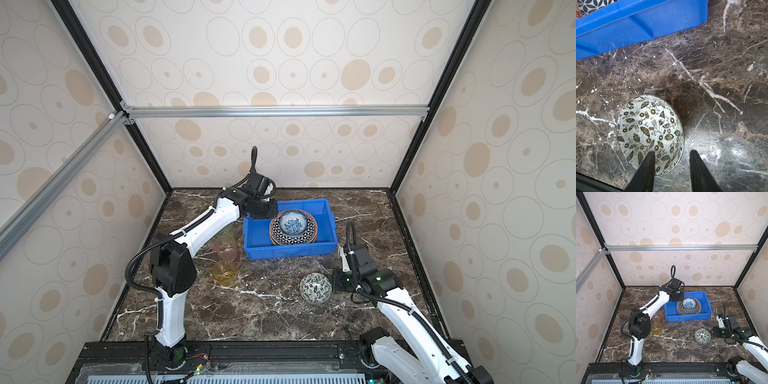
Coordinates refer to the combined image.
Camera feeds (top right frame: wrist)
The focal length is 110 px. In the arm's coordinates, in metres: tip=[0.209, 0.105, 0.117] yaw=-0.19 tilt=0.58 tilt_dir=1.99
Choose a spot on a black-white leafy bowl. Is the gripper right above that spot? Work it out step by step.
Black-white leafy bowl: at (648, 129)
Going straight down, the gripper lands at: (692, 124)
Gap right in the picture ≈ -0.086 m
Gap up in the picture ≈ -0.014 m
Picture right, in the arm's axes = (cos(yaw), sin(yaw)) = (cos(-0.19), sin(-0.19)) = (0.982, -0.189)
Picture up, in the arm's axes = (-sin(yaw), cos(yaw)) = (0.189, 0.982)
Move = gap right × picture right + gap up × picture up = -0.086 × (0.982, -0.189) + (-0.014) × (0.189, 0.982) = (-0.087, 0.003) m
New position = tip + move = (0.209, 0.105) + (-0.087, 0.003) = (0.122, 0.108) m
Distance to move = √((-0.087)² + 0.003²) = 0.087 m
Lined up (within 0.02 m)? 0.087 ≥ 0.02, so no
